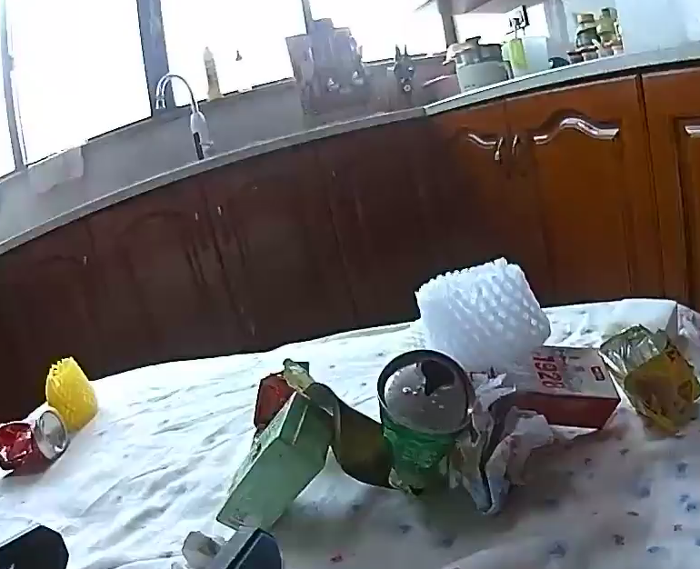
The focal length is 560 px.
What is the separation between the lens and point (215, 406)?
1.739 ft

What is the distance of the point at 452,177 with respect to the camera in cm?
160.1

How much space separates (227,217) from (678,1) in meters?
1.262

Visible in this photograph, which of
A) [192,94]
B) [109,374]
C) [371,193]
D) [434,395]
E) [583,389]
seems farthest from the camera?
[192,94]

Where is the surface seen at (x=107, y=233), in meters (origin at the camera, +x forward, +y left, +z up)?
(1.468, 0.689, 0.160)

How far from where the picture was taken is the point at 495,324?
0.300 meters

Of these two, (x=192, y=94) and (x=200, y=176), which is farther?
(x=192, y=94)

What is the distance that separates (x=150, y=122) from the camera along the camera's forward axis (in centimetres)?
190.3

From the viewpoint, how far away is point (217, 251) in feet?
5.135

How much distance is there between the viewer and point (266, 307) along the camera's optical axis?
1.621 meters

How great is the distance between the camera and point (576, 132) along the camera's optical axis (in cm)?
103.9

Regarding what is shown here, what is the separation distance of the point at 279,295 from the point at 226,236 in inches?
9.14

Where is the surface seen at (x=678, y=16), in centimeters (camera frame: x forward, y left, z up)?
(98.8, -66.6, 63.3)

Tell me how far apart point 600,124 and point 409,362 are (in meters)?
0.876

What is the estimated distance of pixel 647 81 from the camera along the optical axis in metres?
0.817

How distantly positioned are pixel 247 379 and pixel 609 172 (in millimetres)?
786

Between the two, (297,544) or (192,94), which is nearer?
(297,544)

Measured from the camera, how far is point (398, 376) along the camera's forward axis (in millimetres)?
285

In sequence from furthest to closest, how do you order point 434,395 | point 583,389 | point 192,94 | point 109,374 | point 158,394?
point 192,94, point 109,374, point 158,394, point 583,389, point 434,395

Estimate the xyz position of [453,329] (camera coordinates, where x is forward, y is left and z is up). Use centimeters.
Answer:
(31.1, -5.8, -2.5)

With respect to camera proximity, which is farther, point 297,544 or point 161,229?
point 161,229

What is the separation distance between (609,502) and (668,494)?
32 millimetres

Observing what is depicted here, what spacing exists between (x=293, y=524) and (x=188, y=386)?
33.3 cm
